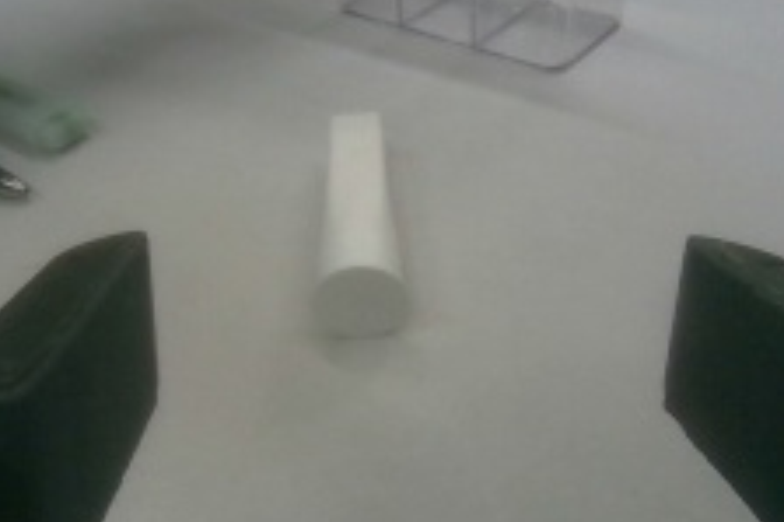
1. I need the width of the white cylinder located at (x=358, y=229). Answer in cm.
around 2.0 cm
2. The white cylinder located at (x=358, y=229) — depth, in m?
around 0.218 m
